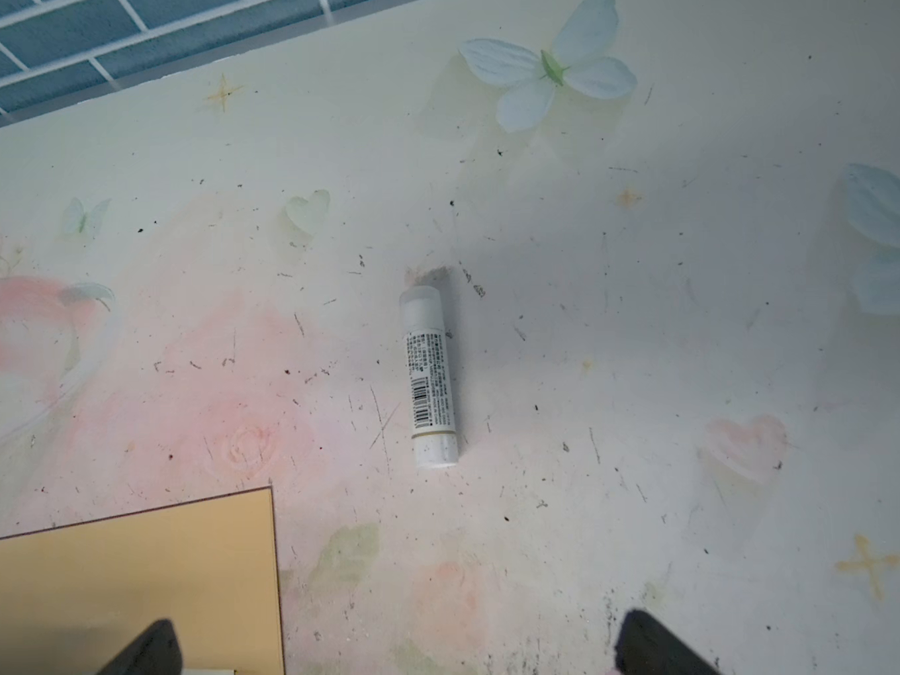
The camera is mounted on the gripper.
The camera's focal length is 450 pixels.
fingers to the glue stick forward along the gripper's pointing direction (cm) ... 16.1
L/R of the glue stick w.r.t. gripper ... right
